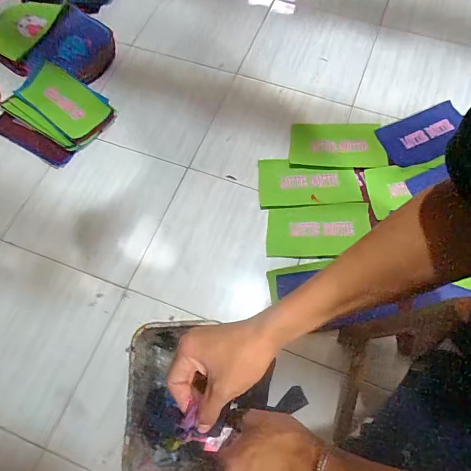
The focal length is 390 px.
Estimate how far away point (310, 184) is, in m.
1.14
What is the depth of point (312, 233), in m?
1.07
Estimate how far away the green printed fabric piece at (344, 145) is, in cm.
120.2
